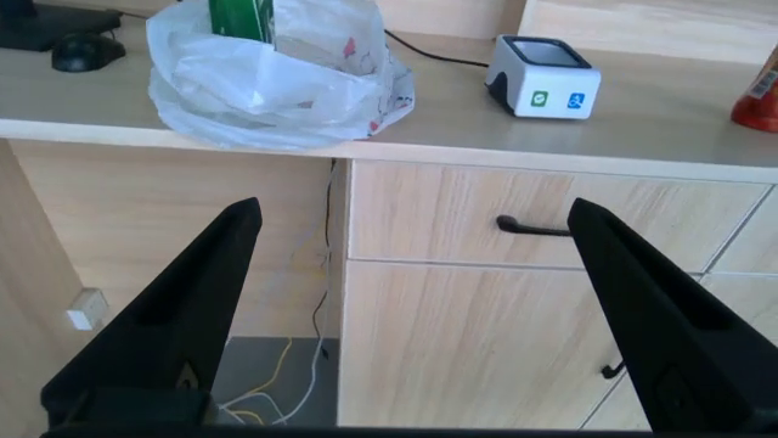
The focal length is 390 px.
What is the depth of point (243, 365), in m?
1.14
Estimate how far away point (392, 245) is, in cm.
44.9
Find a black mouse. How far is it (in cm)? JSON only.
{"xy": [85, 52], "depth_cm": 45.2}
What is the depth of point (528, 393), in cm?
64.6
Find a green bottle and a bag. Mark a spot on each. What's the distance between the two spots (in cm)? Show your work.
Green bottle: pixel (231, 24), depth ~ 37.0 cm
Bag: pixel (314, 95), depth ~ 25.0 cm
Difference in the image plane ~ 14.8 cm
Depth difference = 37.0 - 25.0 = 12.0 cm
Distance = sqrt(difference in the image plane**2 + depth difference**2) = sqrt(14.8**2 + 12.0**2) = 19.1 cm
